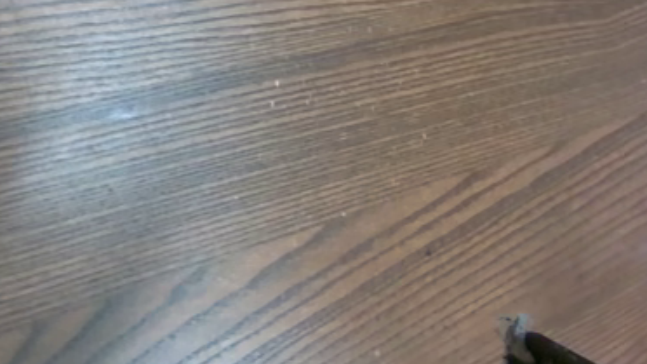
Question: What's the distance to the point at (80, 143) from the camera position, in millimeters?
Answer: The camera is separated from the point at (80, 143) by 245 mm.

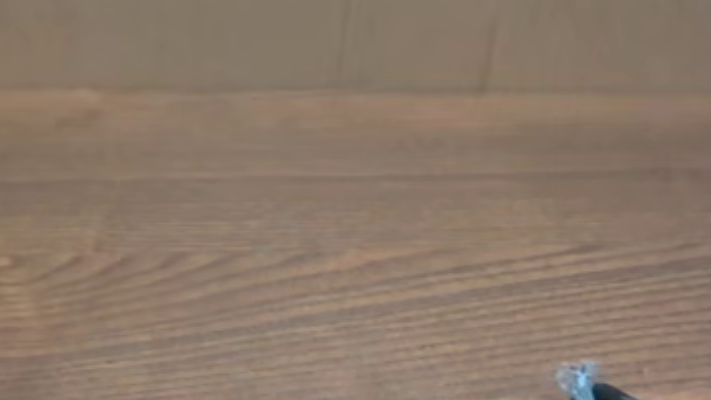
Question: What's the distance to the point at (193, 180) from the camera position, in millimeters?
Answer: The camera is separated from the point at (193, 180) by 465 mm.

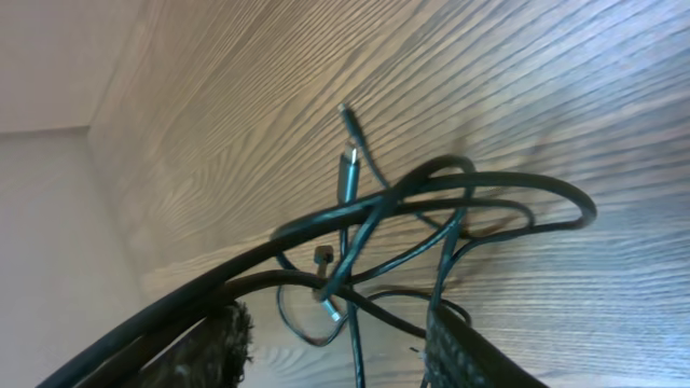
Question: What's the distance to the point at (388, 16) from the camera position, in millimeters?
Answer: The camera is separated from the point at (388, 16) by 265 mm.

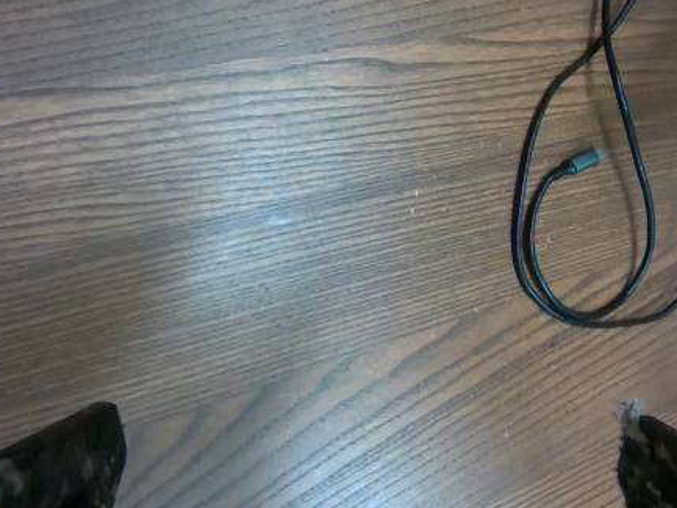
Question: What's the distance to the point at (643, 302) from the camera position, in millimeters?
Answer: The camera is separated from the point at (643, 302) by 343 mm.

